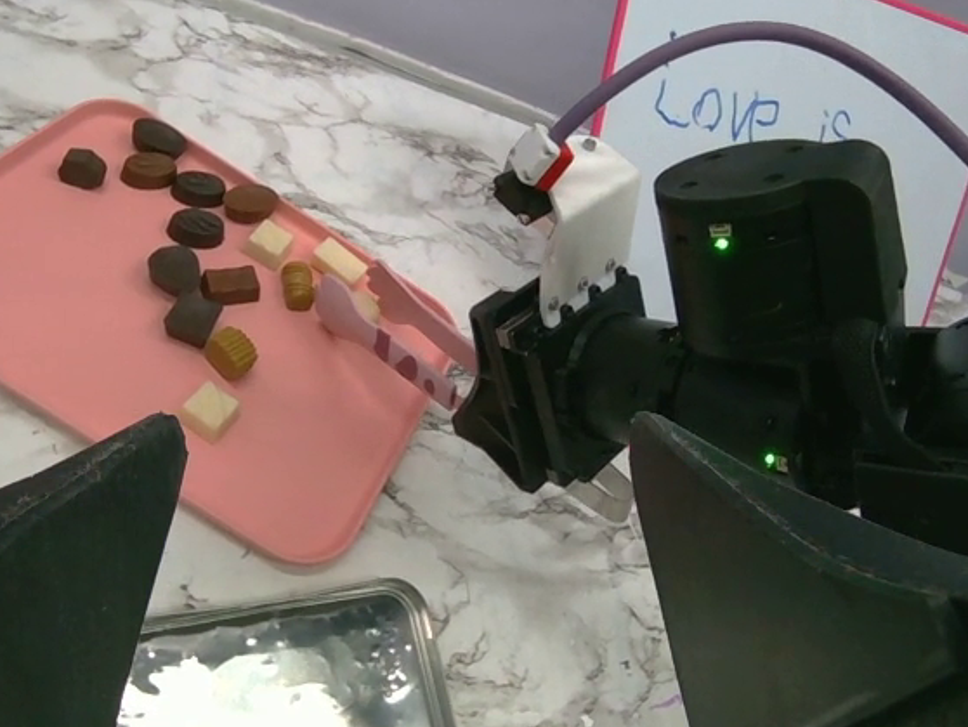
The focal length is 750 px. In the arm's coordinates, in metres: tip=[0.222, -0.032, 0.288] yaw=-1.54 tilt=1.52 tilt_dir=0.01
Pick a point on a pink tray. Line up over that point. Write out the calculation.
Pink tray: at (7, 269)
Going straight down, the gripper lands at: (193, 702)
Offset right in the image ~ -0.145 m
Offset up in the image ~ 0.217 m
Image right, in the arm's axes = (cos(yaw), sin(yaw)) = (cos(-1.54), sin(-1.54)) = (0.031, -1.000)
Image up, in the arm's axes = (-sin(yaw), cos(yaw)) = (1.000, 0.031)
Move = offset right * image right + offset up * image up = -0.145 * (0.031, -1.000) + 0.217 * (1.000, 0.031) = (0.213, 0.152) m
New position = tip + move = (0.222, -0.032) + (0.213, 0.152) = (0.435, 0.120) m
Length of the move = sqrt(0.213**2 + 0.152**2) = 0.262 m
Lined up before the move (within 0.02 m)? 0.262 >= 0.02, so no
